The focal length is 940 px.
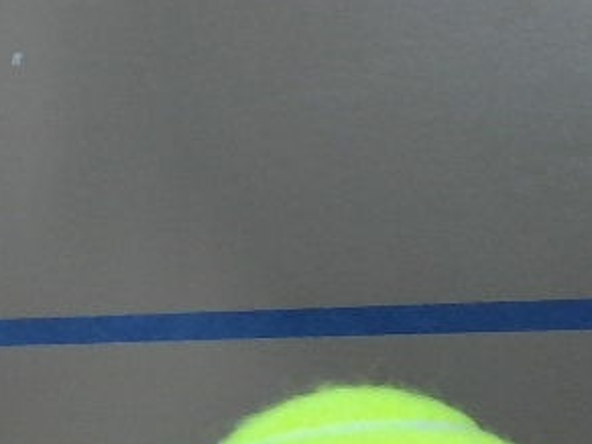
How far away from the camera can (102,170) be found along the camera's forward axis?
40.1 cm

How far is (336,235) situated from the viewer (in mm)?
379

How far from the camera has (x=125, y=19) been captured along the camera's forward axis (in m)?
0.41

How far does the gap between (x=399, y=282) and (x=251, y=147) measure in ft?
0.27

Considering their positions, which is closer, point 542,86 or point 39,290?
point 542,86

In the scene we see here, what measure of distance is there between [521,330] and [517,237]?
0.117 ft

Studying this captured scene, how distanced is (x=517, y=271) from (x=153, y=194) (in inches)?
5.99

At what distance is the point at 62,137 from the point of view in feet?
1.33

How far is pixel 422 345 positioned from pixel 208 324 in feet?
0.28

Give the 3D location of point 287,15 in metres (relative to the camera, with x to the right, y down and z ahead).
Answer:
(-0.003, -0.087, 0.393)

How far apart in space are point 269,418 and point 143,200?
0.25m

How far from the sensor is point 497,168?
36.9cm

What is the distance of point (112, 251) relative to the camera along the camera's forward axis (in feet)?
1.30

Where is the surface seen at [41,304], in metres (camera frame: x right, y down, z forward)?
(-0.108, 0.035, 0.401)

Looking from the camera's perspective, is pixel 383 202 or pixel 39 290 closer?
pixel 383 202

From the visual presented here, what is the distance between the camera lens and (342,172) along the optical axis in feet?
1.25

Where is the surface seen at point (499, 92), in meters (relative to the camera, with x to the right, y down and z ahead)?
(0.081, -0.052, 0.372)

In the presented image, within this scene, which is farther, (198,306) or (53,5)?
(53,5)

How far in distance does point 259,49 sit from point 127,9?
0.06 metres

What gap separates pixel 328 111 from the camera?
385 mm

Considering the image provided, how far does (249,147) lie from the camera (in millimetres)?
390
